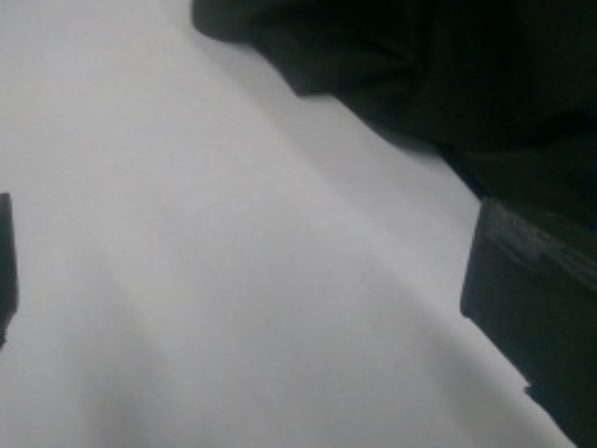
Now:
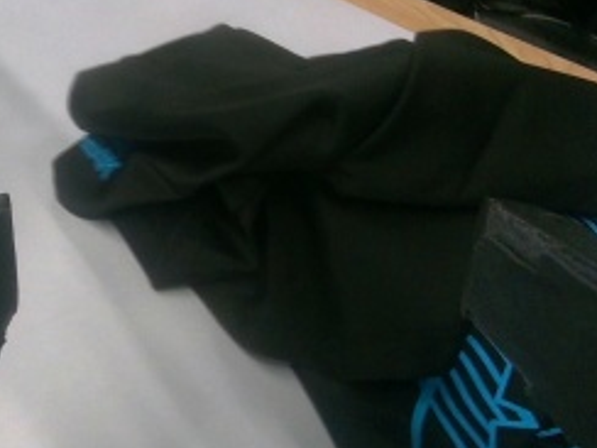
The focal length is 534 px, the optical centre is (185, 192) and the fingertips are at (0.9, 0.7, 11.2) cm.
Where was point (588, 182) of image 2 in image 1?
out of view
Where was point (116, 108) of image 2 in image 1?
out of view
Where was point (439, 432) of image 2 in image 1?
out of view
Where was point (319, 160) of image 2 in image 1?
out of view
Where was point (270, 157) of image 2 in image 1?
out of view
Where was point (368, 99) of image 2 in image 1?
out of view
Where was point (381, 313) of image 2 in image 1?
[577, 49]
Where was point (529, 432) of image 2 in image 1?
out of view
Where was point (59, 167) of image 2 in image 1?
out of view
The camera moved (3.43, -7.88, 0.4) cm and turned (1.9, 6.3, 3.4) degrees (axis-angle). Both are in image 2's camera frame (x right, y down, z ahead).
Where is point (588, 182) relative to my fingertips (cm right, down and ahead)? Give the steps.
Match in image 1: out of view, so can't triangulate
Depth by eye ≈ 16.1 cm
Right of the camera = (x - centre x) × depth / focal length = (588 - 185) × 16.1 / 534 = 12.2 cm
Down from the camera = (y - centre y) × depth / focal length = (182 - 192) × 16.1 / 534 = -0.3 cm
From the fingertips = (right, down, depth) - fingertips = (12.2, -0.3, 16.1) - (0.9, 0.7, 11.2) = (11.3, -1.0, 4.9) cm
Between the fingers? no
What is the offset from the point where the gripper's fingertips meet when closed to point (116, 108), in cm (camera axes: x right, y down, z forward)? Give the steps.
Match in image 1: out of view, so can't triangulate
Depth by eye ≈ 22.7 cm
Right of the camera = (x - centre x) × depth / focal length = (116 - 185) × 22.7 / 534 = -2.9 cm
Down from the camera = (y - centre y) × depth / focal length = (108 - 192) × 22.7 / 534 = -3.6 cm
From the fingertips = (right, down, depth) - fingertips = (-2.9, -3.6, 22.7) - (0.9, 0.7, 11.2) = (-3.8, -4.3, 11.5) cm
Between the fingers? no
